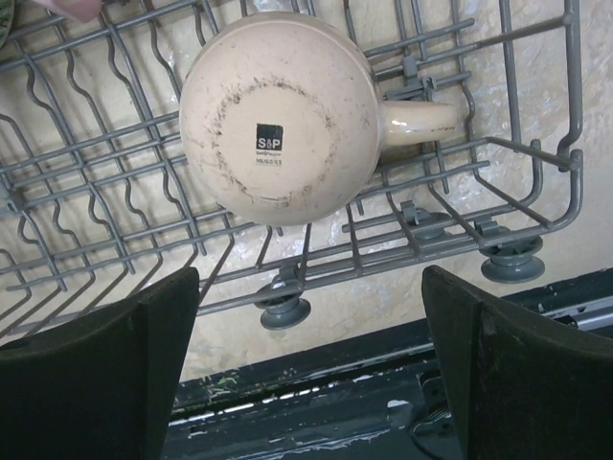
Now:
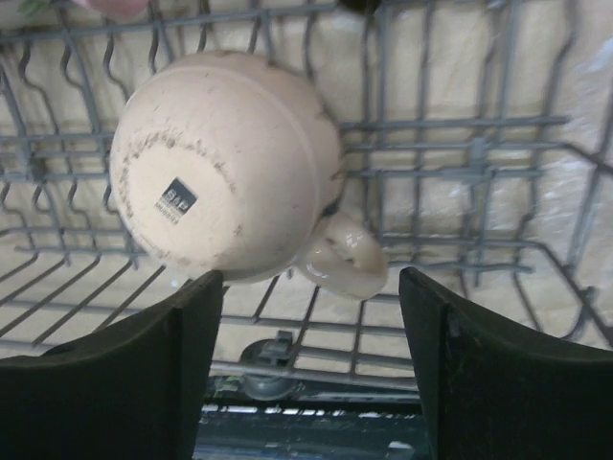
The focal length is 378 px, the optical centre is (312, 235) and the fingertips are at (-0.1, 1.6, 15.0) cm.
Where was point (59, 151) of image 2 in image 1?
[38, 175]
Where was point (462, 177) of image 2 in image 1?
[406, 96]
